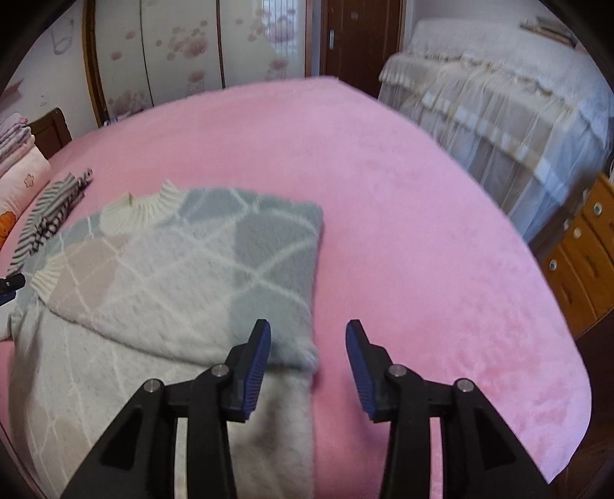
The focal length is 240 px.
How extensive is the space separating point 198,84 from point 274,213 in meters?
2.100

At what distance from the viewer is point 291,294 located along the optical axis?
187 millimetres

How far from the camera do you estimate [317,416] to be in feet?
0.447

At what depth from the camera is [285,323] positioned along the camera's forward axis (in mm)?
172

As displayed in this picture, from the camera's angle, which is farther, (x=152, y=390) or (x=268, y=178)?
(x=268, y=178)

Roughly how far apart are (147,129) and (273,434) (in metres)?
0.987

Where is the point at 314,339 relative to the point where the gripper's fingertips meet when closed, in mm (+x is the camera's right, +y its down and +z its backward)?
(3, 20, -40)

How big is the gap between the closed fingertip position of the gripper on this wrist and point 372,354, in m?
0.047

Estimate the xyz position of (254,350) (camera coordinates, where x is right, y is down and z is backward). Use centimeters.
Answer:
(-2.3, 3.7, -9.5)

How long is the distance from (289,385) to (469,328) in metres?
0.158

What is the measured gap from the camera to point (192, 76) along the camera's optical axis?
4.395 feet

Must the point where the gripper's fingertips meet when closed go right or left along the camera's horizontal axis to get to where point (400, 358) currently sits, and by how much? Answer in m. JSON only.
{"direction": "right", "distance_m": 0.068}

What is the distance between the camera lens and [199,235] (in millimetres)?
231

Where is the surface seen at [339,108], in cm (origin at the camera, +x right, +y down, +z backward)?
(8.9, -44.4, -56.0)

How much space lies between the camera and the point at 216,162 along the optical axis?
0.350 meters

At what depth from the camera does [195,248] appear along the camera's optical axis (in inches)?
8.63

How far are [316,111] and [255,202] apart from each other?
0.446m

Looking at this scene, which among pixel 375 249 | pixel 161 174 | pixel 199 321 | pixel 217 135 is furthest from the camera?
pixel 217 135

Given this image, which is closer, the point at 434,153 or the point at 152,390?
the point at 152,390

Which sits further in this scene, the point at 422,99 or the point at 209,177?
the point at 422,99

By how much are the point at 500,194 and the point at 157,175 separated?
42.73 inches

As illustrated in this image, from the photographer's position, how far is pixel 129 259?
21.3 centimetres

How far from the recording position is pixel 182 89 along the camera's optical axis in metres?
1.404

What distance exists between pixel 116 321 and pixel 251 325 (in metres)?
0.143

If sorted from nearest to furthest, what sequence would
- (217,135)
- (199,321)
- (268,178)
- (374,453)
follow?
1. (374,453)
2. (199,321)
3. (268,178)
4. (217,135)

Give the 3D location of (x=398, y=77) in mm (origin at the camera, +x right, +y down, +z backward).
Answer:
(606, -1253, -1126)

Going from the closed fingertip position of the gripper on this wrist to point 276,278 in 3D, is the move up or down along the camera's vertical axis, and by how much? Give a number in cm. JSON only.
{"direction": "up", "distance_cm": 2.4}
